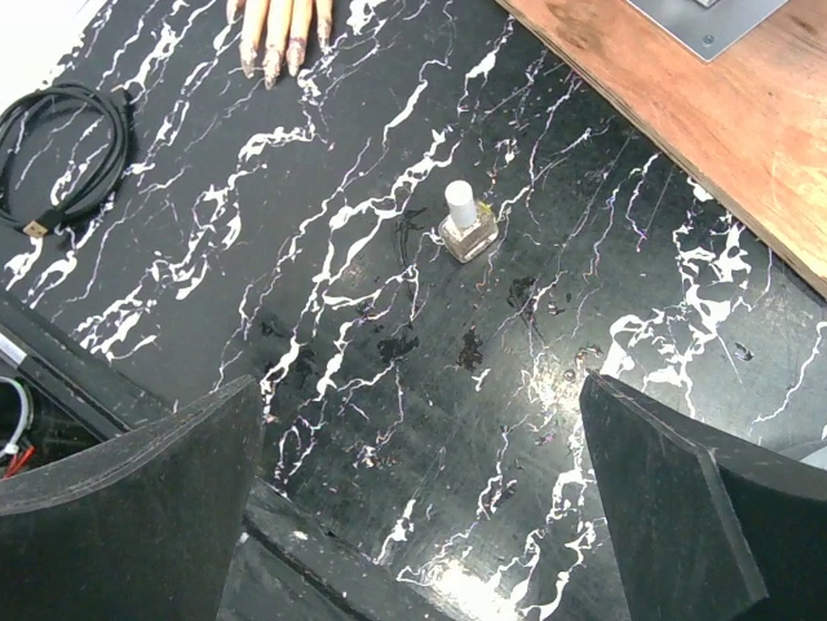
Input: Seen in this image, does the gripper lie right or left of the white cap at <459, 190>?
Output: left
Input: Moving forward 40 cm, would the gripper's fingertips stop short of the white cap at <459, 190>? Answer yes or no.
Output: no
